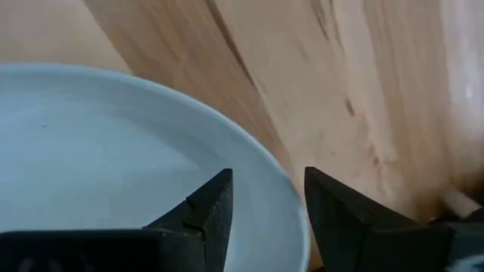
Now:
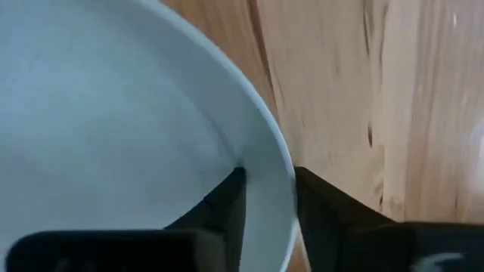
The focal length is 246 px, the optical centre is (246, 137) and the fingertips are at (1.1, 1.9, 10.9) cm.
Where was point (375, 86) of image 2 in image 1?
[340, 62]
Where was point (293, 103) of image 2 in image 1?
[275, 93]
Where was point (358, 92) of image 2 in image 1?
[328, 72]
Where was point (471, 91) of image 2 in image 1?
[427, 46]
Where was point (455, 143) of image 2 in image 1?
[427, 95]
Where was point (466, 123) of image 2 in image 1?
[431, 76]
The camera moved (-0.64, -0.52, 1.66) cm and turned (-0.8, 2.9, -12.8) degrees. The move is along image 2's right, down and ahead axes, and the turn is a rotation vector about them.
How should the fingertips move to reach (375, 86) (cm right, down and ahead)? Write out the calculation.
Match in image 1: (340, 62)
Lens distortion: small
Without the rotation = (340, 62) rotated by (0.8, -2.9, 12.8) degrees = (341, 81)
Shift in x = 341 - 375 = -34 px
Pixels from centre = 341 - 246 = 95 px
Depth = (focal length * move right - pixels from centre * move ahead) / shift = (246 * (-0.64) - 95 * 1.66) / (-34) = (-157.44 - 157.7) / (-34) = -315.14 / (-34) = 9.3 cm
Right of the camera = (x - centre x) * depth / focal length = (375 - 246) * 9.3 / 246 = 4.9 cm
Down from the camera = (y - centre y) * depth / focal length = (86 - 137) * 9.3 / 246 = -1.9 cm
From the fingertips = (right, down, depth) - fingertips = (4.9, -1.9, 9.3) - (1.1, 1.9, 10.9) = (3.8, -3.8, -1.6) cm
Would the fingertips close on that exact spot? no
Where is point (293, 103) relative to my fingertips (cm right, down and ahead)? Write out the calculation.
Match in image 1: (275, 93)
Lens distortion: small
Without the rotation = (275, 93) rotated by (0.8, -2.9, 12.8) degrees = (272, 96)
Shift in x = 272 - 293 = -21 px
Pixels from centre = 272 - 246 = 26 px
Depth = (focal length * move right - pixels from centre * move ahead) / shift = (246 * (-0.64) - 26 * 1.66) / (-21) = (-157.44 - 43.16) / (-21) = -200.6 / (-21) = 9.6 cm
Right of the camera = (x - centre x) * depth / focal length = (293 - 246) * 9.6 / 246 = 1.8 cm
Down from the camera = (y - centre y) * depth / focal length = (103 - 137) * 9.6 / 246 = -1.3 cm
From the fingertips = (right, down, depth) - fingertips = (1.8, -1.3, 9.6) - (1.1, 1.9, 10.9) = (0.7, -3.2, -1.3) cm
Would the fingertips close on that exact spot? no
